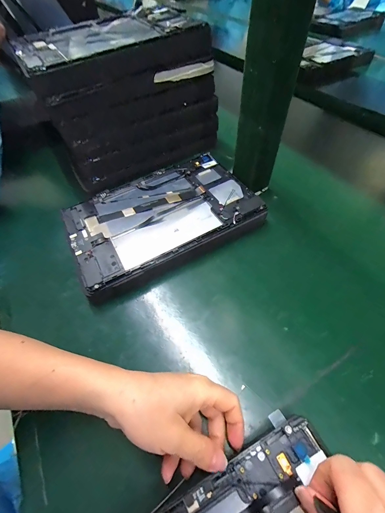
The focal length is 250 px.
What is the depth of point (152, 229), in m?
0.32
